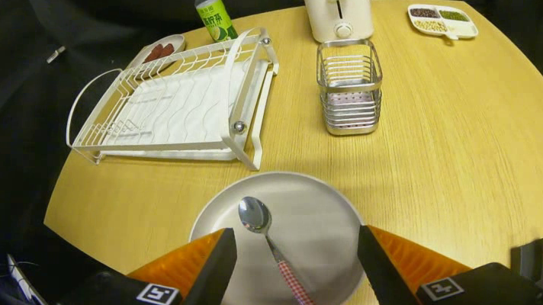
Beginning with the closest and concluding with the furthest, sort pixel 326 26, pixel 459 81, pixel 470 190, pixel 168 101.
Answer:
1. pixel 470 190
2. pixel 459 81
3. pixel 326 26
4. pixel 168 101

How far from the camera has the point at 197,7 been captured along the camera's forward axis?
427mm

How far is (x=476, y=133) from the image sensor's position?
0.243 metres

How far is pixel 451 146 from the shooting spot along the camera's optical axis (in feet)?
0.815

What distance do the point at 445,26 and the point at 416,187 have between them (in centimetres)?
39.9

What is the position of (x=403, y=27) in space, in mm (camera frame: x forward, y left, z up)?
(405, -269, 296)

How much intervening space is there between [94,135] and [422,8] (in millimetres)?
856

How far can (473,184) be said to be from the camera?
0.213 metres

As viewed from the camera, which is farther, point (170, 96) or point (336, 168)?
point (170, 96)

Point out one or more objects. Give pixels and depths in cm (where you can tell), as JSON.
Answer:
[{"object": "green-labelled bottle", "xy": [213, 13], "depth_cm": 43.8}, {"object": "spoon", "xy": [270, 249], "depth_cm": 25.0}, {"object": "round grey plate", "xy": [306, 215], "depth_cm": 25.7}, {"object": "small dish", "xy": [159, 52], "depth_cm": 63.6}, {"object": "wooden table", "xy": [474, 154], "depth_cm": 23.1}, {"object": "white wire dish rack", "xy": [177, 104]}]

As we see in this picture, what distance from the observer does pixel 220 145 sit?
0.929ft

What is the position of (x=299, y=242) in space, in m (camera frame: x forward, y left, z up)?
(0.245, -0.027, -0.108)

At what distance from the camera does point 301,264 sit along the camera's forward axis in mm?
231

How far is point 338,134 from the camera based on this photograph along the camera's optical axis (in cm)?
30.7

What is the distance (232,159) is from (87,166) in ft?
1.336

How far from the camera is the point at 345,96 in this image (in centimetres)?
26.3

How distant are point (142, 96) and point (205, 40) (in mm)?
245

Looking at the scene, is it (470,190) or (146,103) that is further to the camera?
(146,103)
